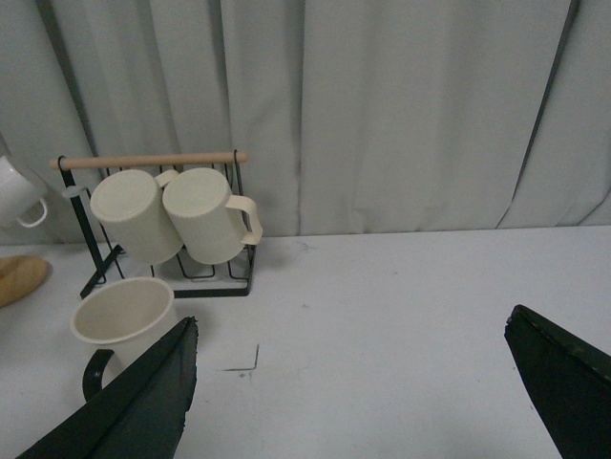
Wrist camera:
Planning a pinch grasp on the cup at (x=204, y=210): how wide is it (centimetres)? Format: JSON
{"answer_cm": 8.3}

